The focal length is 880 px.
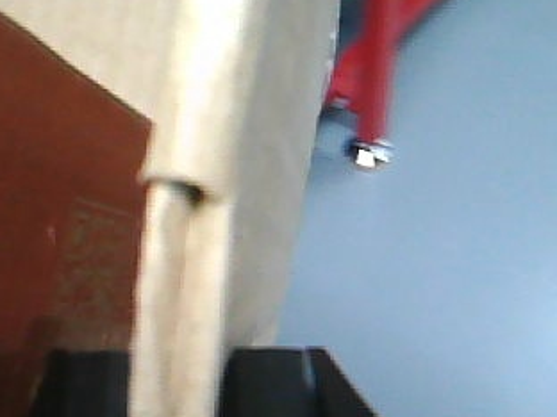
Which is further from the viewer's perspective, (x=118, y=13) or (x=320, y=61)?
(x=118, y=13)

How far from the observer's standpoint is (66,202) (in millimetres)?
163

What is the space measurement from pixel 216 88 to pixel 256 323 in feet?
0.157

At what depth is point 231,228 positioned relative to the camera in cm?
9.8

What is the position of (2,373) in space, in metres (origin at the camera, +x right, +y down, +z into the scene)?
(-0.047, 0.028, 0.147)

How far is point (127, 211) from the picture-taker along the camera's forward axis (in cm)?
20.6

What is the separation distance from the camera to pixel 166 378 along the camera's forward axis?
3.66 inches

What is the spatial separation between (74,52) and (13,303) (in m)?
0.132

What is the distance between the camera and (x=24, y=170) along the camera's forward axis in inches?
5.52

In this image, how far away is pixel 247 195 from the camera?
0.352 ft

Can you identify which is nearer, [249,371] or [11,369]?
[249,371]

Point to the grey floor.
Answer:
[543,223]

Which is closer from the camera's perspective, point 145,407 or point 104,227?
point 145,407

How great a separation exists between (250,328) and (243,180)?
0.093 feet

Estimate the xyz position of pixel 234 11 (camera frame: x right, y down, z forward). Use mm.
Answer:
(-5, -22, 97)

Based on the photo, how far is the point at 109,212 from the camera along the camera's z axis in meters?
0.192

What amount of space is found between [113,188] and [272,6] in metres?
0.094

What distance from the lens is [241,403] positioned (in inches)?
3.81
